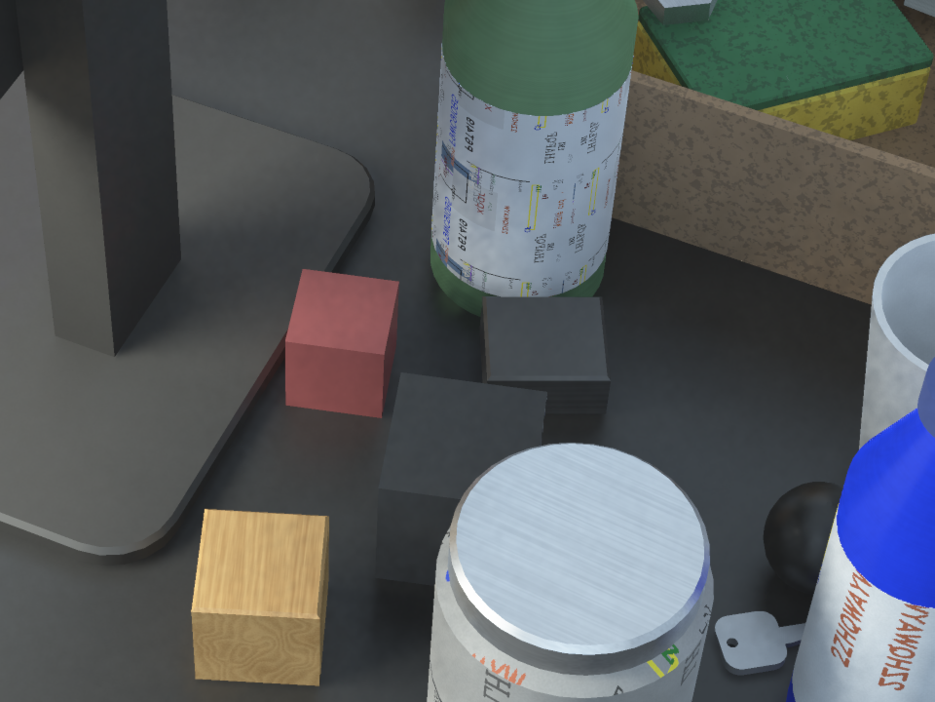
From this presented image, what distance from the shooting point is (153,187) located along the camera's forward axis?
88.9cm

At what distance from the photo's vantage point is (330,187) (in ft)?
3.186

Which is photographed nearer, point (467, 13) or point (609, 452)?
point (609, 452)

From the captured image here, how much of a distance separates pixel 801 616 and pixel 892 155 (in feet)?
0.582

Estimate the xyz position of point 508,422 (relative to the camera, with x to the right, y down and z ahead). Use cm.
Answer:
(1.4, 2.5, 84.3)

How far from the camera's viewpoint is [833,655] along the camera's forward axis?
0.778 m

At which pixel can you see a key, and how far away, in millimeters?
(754, 642), 846 millimeters

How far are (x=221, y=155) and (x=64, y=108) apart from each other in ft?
0.546

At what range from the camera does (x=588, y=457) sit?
76.1 centimetres

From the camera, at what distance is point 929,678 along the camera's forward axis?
2.509ft

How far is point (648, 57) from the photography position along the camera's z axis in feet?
3.300

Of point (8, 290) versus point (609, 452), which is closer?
point (609, 452)

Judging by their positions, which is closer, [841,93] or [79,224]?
[79,224]

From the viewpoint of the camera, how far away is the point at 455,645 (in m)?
0.742

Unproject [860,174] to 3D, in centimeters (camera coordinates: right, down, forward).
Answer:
(14.7, -6.6, 91.2)

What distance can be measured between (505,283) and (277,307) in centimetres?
8.8

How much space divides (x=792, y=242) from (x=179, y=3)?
0.292m

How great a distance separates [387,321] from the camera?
2.924ft
